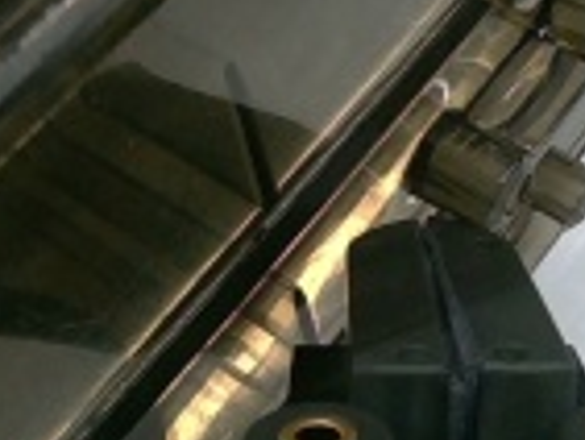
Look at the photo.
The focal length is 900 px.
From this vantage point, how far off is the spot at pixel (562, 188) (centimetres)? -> Approximately 12.9 centimetres
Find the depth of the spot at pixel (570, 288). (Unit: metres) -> Approximately 0.147 metres
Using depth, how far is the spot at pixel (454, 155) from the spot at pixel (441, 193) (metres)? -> Approximately 0.004 metres
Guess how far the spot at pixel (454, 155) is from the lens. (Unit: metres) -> Approximately 0.091 metres
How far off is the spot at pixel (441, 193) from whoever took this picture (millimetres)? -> Approximately 93 millimetres
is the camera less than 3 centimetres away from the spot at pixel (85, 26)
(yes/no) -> No
